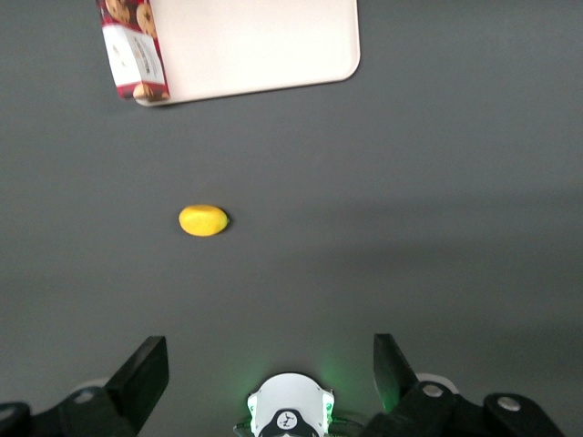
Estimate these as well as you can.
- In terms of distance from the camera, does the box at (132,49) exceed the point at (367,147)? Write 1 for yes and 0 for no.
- 0
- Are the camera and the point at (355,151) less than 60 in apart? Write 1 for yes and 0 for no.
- 1
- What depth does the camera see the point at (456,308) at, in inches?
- 26.9 in.
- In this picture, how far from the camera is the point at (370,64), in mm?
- 554 mm.
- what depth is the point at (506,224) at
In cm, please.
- 62.5 cm.
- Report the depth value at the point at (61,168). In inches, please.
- 24.8 in.
